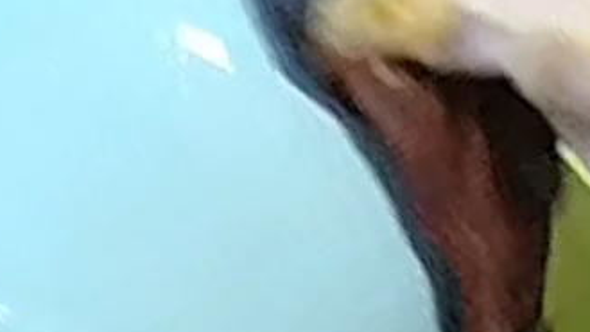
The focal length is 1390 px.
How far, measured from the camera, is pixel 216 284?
17.56 inches

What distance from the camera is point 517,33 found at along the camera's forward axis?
13.38 inches

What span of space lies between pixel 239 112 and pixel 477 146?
3.96 inches

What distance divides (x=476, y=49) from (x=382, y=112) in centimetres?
3.1

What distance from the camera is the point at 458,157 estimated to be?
37.9 centimetres

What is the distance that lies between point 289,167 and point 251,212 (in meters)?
0.020

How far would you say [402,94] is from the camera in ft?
1.192

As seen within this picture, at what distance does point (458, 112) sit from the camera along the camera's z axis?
1.230 feet

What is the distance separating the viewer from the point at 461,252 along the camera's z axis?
39.5 centimetres

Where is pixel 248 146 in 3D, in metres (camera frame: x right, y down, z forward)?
(-0.015, -0.006, 0.456)

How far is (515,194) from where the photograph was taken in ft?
1.320

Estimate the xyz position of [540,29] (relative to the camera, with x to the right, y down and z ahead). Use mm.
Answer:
(60, -33, 336)

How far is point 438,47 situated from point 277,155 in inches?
4.63

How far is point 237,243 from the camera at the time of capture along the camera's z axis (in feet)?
1.480

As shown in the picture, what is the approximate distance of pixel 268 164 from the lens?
0.458 metres

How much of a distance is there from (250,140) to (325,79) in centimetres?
9.9

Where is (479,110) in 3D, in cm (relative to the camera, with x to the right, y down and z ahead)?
(5.1, -1.5, 37.9)

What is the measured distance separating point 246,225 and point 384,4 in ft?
0.406

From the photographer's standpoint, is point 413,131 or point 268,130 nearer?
point 413,131
